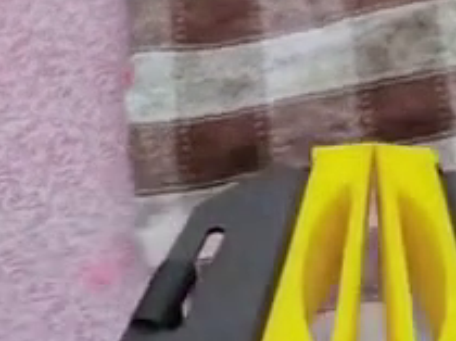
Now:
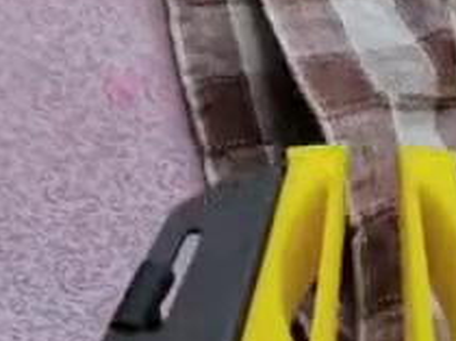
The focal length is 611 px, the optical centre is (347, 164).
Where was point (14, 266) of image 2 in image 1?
out of view
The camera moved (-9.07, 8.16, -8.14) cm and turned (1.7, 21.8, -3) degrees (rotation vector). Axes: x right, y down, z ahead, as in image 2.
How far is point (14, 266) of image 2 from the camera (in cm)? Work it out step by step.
Match in image 1: out of view, so can't triangulate
Depth by eye ≈ 23.9 cm
